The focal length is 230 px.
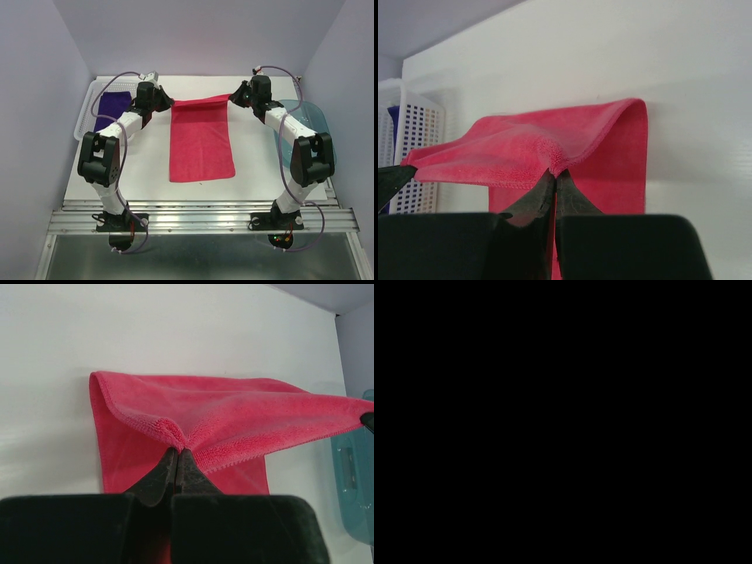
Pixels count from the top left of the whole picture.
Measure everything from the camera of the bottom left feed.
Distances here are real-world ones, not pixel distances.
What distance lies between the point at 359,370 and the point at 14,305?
79.7 cm

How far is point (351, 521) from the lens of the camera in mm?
539

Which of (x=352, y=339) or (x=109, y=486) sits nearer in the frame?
(x=109, y=486)

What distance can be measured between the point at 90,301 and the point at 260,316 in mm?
318

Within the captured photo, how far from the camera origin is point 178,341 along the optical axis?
0.329m

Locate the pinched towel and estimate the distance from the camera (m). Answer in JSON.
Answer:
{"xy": [234, 415], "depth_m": 0.208}

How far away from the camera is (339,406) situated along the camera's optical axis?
0.886ft

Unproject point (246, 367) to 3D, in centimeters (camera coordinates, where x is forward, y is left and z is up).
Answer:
(40.5, -10.3, 10.6)

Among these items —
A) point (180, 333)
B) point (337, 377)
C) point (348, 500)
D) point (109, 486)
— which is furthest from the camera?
point (337, 377)

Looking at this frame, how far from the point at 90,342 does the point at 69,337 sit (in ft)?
0.073

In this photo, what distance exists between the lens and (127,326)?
287 millimetres

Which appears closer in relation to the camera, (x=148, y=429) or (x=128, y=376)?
(x=148, y=429)

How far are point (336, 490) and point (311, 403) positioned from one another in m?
0.392

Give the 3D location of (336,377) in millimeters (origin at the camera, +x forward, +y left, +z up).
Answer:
(602, -394, 132)

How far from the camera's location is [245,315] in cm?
41.7

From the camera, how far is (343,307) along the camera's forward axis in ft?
2.034

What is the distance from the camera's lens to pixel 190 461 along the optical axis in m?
0.114

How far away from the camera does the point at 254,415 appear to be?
0.225 metres
